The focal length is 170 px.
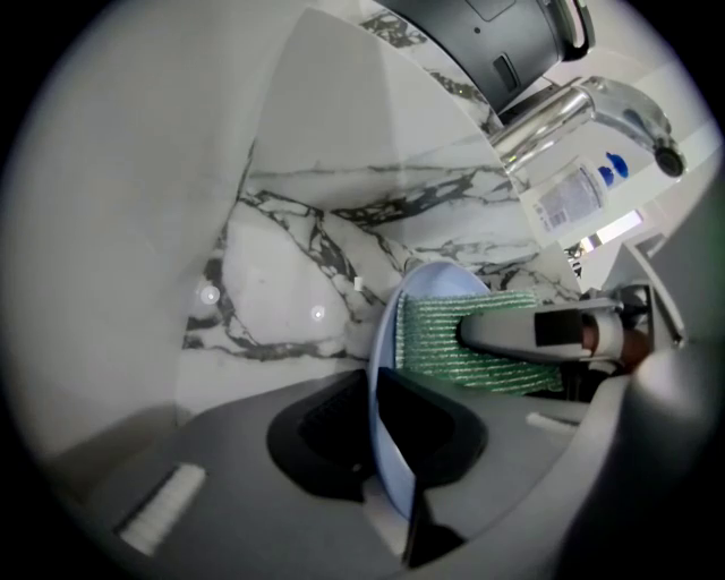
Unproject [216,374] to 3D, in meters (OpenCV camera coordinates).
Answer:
(-0.074, 0.043, 0.063)

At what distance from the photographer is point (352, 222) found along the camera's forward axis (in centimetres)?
16.2

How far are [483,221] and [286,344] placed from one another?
21.5 centimetres

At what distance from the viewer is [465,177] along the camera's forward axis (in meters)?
0.114

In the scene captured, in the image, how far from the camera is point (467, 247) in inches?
8.01

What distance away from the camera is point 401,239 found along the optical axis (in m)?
0.190

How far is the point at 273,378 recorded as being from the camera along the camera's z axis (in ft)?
0.256

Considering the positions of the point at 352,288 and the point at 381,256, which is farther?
the point at 381,256

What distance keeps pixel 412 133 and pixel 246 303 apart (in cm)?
14.8

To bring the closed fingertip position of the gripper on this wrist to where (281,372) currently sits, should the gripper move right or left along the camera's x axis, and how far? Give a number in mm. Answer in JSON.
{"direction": "left", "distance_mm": 54}

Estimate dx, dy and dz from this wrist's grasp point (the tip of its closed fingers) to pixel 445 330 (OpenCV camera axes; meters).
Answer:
(0.055, -0.020, 0.015)

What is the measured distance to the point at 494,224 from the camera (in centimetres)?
16.2

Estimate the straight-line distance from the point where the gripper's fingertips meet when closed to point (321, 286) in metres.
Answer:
0.068

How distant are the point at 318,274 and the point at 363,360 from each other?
0.068 m

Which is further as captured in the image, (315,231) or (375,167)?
(315,231)

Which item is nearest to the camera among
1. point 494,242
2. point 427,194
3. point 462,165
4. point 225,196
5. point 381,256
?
point 225,196

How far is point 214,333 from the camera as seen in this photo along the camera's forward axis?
69 millimetres

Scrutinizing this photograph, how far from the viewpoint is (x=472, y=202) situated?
0.137 meters

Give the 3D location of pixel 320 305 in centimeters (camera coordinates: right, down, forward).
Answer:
(-3.1, 1.2, 11.1)

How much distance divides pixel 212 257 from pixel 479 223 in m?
0.239

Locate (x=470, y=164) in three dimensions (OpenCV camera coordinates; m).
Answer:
(0.082, -0.096, 0.104)

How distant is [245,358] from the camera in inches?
2.91

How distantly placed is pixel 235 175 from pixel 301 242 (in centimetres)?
6.6

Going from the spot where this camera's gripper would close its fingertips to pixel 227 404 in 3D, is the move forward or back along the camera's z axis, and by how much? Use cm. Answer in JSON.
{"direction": "back", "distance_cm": 5.0}

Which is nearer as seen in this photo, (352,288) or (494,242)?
(352,288)

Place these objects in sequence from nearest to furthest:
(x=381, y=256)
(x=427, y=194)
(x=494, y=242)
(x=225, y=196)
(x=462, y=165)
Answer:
(x=225, y=196)
(x=462, y=165)
(x=427, y=194)
(x=381, y=256)
(x=494, y=242)

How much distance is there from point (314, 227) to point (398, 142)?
3.56 inches
